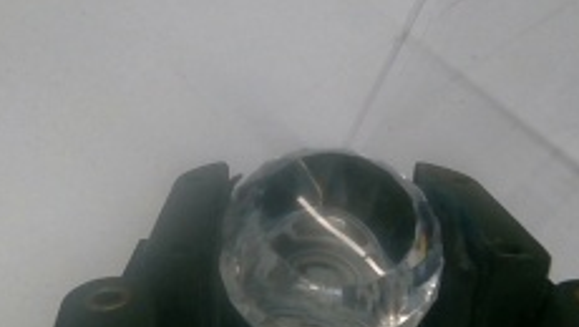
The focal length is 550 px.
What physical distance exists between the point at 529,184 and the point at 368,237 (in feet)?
0.40

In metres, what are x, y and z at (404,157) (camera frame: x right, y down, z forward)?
(0.040, -0.002, 0.192)

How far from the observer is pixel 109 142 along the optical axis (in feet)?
0.62

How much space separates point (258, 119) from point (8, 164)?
3.42 inches

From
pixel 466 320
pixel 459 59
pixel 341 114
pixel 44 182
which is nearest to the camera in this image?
pixel 466 320

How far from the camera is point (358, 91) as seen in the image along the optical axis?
210 mm

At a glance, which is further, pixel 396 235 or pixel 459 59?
pixel 459 59

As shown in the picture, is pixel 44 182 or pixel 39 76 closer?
pixel 44 182

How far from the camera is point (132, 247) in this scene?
0.17 metres

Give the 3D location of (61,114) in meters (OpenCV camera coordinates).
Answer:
(-0.083, -0.018, 0.197)

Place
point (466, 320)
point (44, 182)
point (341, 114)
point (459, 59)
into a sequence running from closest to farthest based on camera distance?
point (466, 320), point (44, 182), point (341, 114), point (459, 59)

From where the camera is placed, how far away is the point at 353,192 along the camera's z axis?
0.295ft

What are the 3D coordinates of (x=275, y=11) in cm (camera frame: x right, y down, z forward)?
(-0.6, -6.4, 23.6)

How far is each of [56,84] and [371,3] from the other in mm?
134

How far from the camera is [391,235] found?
8.7 centimetres

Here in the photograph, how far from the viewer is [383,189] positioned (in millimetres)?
90

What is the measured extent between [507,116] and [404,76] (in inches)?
1.62

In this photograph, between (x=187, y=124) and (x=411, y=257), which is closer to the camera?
(x=411, y=257)

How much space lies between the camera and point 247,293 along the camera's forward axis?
8.3 centimetres

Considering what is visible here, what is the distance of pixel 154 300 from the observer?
0.07 metres

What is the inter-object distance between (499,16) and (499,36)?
13 mm

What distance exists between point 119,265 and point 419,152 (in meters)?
0.11

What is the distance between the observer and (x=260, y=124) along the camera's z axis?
198 millimetres
